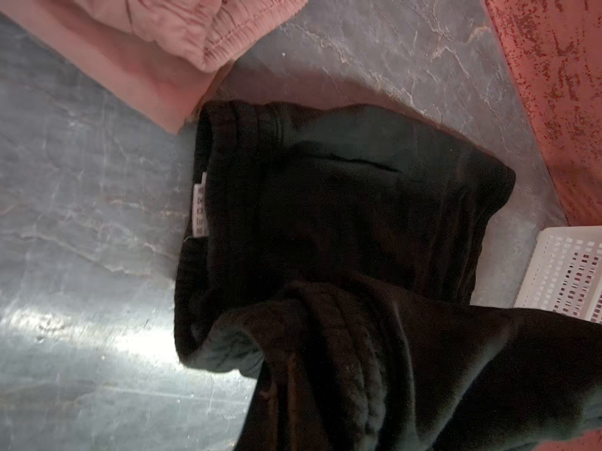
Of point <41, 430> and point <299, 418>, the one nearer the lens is point <299, 418>.
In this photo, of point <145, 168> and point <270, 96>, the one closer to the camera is point <145, 168>.
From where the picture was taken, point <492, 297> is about fifty-one centimetres away.
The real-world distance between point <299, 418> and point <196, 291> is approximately thirteen centimetres.
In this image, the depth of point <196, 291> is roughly eighteen centimetres.
